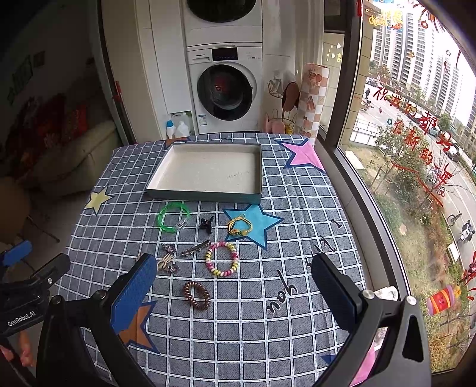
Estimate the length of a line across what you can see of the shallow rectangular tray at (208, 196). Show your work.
Real size ≈ 30.0 cm
Edges: (156, 168), (262, 174)
Size in the image = √((262 - 156)² + (174 - 168)²) = 106 px
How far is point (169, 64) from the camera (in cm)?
110.7
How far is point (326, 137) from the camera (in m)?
1.242
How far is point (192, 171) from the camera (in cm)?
50.6
